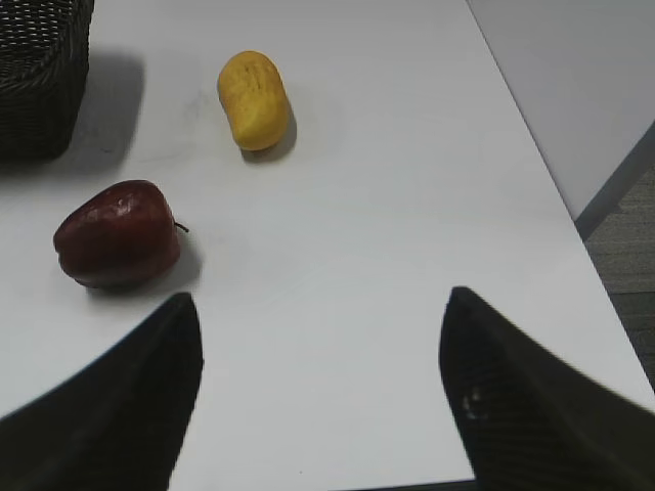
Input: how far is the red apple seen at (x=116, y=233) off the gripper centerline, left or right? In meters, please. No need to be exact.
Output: 0.14 m to the left
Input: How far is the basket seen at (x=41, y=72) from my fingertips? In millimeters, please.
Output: 358 mm
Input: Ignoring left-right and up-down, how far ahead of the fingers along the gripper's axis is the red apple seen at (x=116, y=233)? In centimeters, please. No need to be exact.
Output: 21 cm
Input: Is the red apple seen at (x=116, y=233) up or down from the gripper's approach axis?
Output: down
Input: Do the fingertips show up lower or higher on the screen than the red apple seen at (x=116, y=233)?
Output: lower
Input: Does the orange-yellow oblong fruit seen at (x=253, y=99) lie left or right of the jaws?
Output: left
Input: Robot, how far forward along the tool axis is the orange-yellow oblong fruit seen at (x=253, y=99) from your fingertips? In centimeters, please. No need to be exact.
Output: 35 cm
